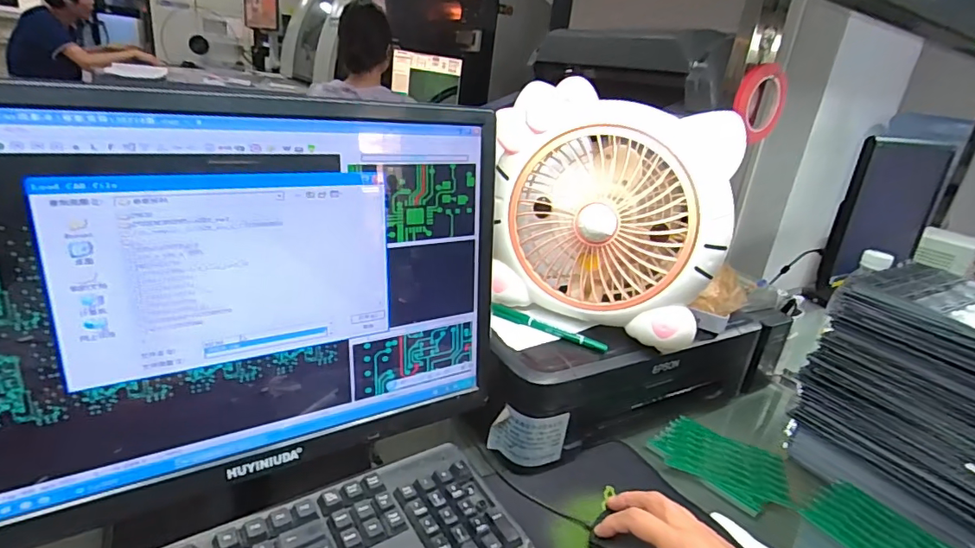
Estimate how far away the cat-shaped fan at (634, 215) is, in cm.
57.9
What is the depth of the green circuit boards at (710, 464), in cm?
58.0
